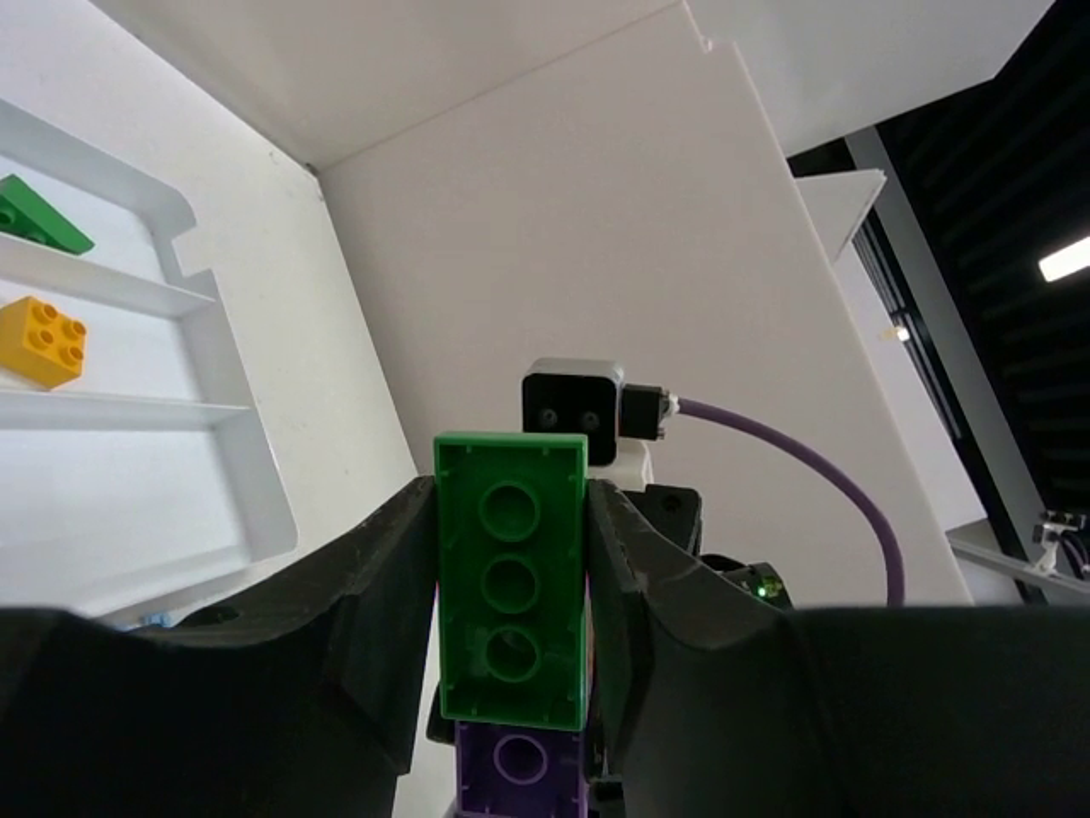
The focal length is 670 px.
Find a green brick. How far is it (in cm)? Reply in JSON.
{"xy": [513, 489], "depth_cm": 13.8}
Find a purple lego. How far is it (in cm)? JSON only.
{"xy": [516, 771], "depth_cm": 14.8}
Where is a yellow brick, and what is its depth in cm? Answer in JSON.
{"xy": [43, 339], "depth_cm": 31.7}
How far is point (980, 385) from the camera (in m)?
3.42
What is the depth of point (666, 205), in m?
0.80
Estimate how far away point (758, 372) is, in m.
0.78
